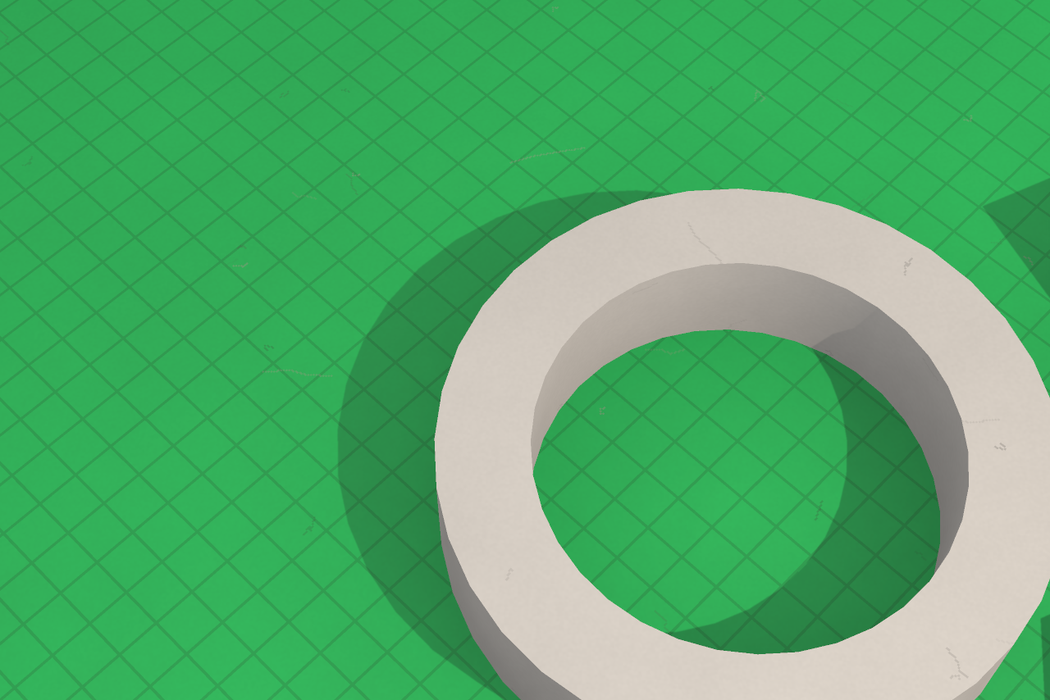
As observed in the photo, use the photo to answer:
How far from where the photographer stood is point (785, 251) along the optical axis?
0.330 meters

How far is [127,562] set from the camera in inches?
12.77

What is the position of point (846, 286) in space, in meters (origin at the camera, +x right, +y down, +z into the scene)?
(0.059, -0.012, 0.326)

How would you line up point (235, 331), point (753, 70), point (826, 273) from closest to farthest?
point (826, 273), point (235, 331), point (753, 70)

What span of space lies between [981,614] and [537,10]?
16.9 centimetres

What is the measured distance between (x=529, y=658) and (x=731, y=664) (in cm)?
3.3

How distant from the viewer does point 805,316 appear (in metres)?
0.340

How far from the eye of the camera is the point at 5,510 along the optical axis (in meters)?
0.330

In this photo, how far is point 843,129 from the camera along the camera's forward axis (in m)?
0.374

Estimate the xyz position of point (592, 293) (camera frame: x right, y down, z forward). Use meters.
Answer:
(0.012, -0.010, 0.325)

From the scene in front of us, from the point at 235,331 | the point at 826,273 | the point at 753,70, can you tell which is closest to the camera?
the point at 826,273

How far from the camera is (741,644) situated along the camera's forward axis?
1.040 ft

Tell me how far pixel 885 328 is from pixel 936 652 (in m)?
0.064

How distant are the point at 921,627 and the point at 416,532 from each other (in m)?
0.093

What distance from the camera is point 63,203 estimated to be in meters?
0.364

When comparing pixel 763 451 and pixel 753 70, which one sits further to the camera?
pixel 753 70

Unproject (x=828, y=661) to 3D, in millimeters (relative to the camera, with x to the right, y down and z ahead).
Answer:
(49, 51, 290)

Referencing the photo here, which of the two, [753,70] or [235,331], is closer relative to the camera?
[235,331]

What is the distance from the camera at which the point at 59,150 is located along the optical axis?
37.1cm

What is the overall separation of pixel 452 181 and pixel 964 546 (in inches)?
5.13

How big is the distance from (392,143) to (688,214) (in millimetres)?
72

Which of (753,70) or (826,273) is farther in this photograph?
(753,70)

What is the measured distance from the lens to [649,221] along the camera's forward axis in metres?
0.333
